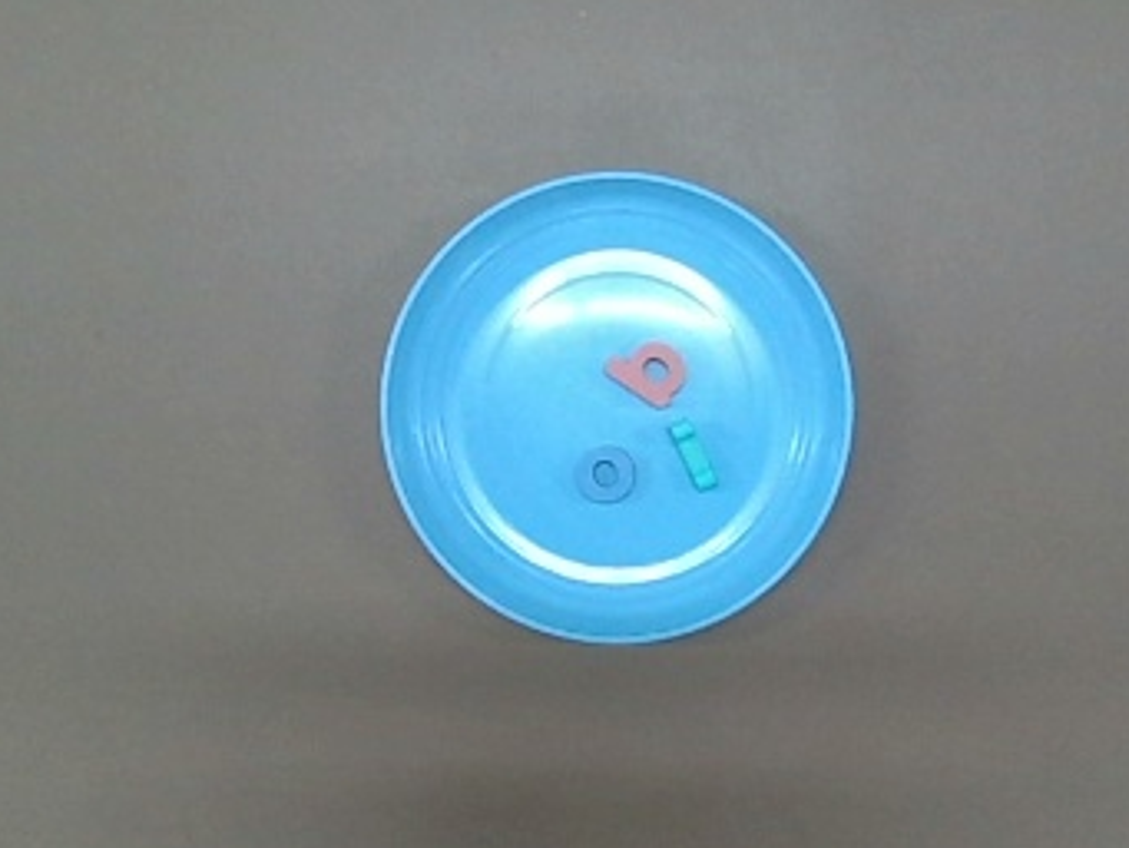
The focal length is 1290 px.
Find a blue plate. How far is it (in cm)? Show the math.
Position in the image: (538, 581)
Edge pixels: (450, 241), (782, 574)
Span in the image = sqrt((782 - 450)**2 + (574 - 241)**2) = 470 px
Physical span ~ 19.7 cm
Depth = focal length * physical span / span in the image = 1290 * 19.7 / 470 = 54.1 cm
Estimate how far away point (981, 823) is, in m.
0.576
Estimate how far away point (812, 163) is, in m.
0.551
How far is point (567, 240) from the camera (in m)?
0.547
